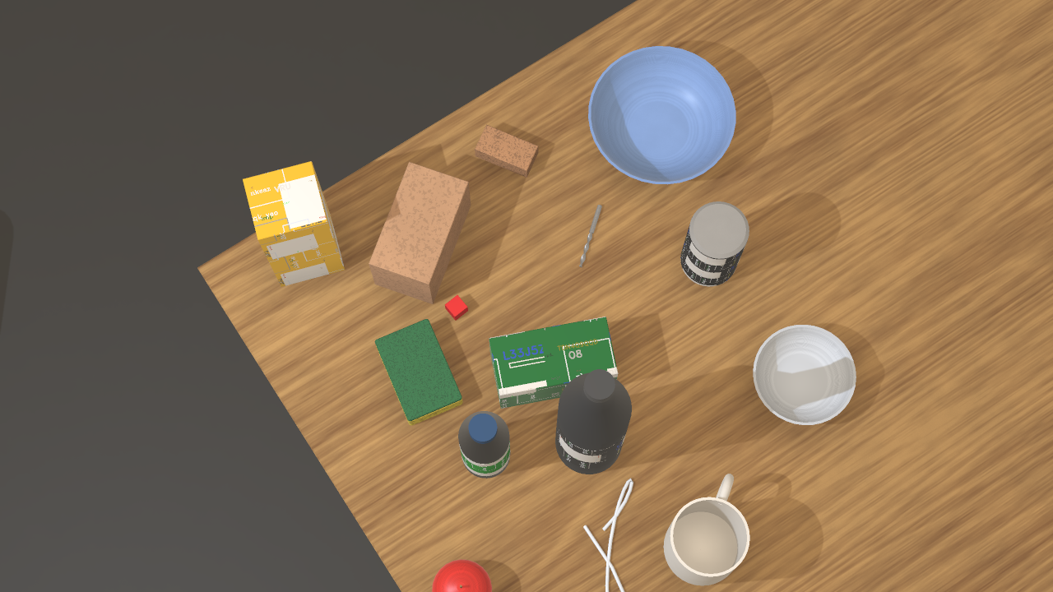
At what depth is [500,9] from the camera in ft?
10.22

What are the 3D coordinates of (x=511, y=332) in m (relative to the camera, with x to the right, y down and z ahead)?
(-0.018, 0.042, 2.011)

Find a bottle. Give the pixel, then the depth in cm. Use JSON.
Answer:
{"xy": [592, 422], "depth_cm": 175.7}

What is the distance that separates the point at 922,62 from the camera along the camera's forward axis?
82.68 inches

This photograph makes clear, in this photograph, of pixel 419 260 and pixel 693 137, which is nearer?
pixel 419 260

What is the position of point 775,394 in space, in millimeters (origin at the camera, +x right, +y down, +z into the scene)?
(284, 112, 1986)

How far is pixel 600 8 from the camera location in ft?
10.22

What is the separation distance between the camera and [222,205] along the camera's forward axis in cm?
301.8

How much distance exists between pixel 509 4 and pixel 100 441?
104.4 cm

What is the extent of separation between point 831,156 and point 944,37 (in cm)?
21.0

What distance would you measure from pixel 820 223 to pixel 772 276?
8.8cm

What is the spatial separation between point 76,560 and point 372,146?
0.86 metres

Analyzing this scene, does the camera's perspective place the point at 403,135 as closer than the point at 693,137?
No

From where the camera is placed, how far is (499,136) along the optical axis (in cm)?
204.6

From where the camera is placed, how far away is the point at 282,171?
73.47 inches

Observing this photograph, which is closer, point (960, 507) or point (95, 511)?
point (960, 507)

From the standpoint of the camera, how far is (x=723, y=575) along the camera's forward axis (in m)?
1.87

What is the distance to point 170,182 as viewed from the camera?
119.24 inches
